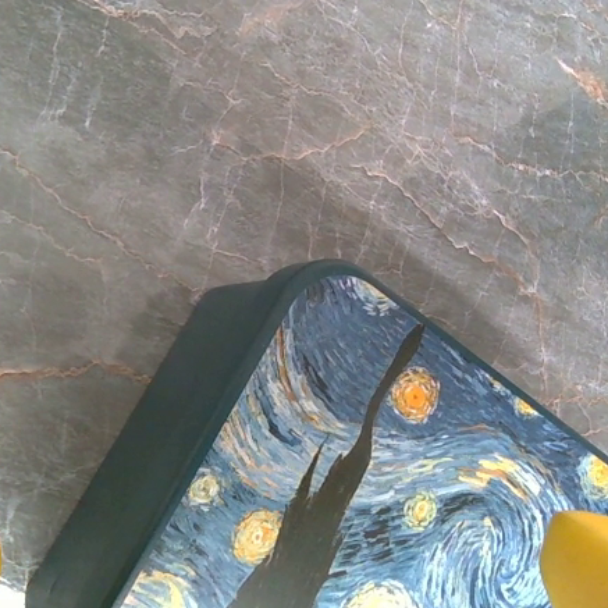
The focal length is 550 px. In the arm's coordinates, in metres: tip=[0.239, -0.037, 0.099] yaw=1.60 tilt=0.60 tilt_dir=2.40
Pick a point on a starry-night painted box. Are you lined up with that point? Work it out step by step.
Starry-night painted box: pixel (326, 489)
Spot straight below the gripper: (232, 505)
Gap right in the image ~ 0.021 m
Gap up in the image ~ 0.000 m
Image right, in the arm's axes = (cos(yaw), sin(yaw)) = (cos(1.60), sin(1.60)) = (-0.029, 1.000)
Image up, in the arm's axes = (-sin(yaw), cos(yaw)) = (-1.000, -0.029)
Move = gap right * image right + gap up * image up = 0.021 * (-0.029, 1.000) + 0.000 * (-1.000, -0.029) = (-0.001, 0.021) m
Goal = tip + move = (0.239, -0.037) + (-0.001, 0.021) = (0.238, -0.016) m
Distance to move = sqrt((-0.001)**2 + 0.021**2) = 0.021 m
Lined up (within 0.02 m)? 0.021 >= 0.02, so no
